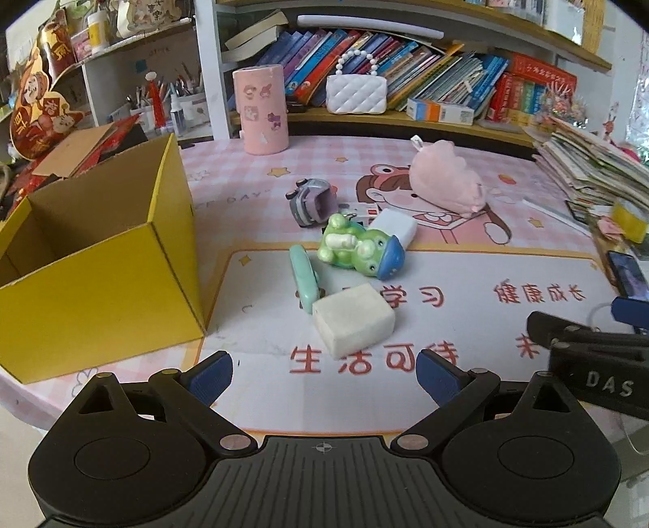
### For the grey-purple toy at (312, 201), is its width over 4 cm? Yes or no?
yes

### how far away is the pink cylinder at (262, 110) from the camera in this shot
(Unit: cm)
That's 44.7 cm.

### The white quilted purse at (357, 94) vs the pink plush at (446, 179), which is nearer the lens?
Pretty sure it's the pink plush.

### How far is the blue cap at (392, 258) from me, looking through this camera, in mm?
Looks like 266 mm.

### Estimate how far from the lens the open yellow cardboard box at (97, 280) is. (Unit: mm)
It's about 162 mm away.

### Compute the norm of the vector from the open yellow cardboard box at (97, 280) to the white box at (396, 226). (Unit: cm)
I'd say 27.6 cm.

